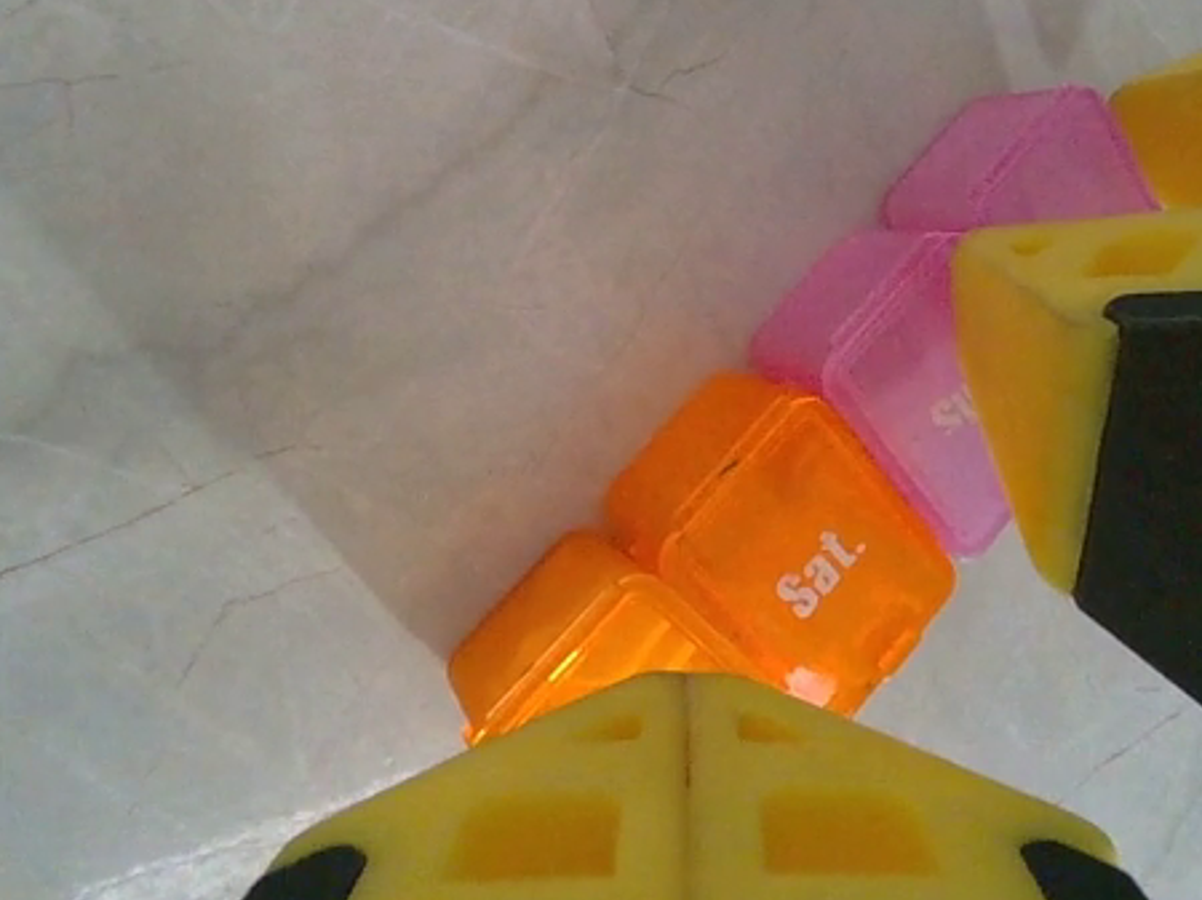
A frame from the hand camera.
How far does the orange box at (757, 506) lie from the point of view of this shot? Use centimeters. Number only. 12.3
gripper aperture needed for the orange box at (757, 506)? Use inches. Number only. 1.1
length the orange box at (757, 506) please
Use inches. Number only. 1.7
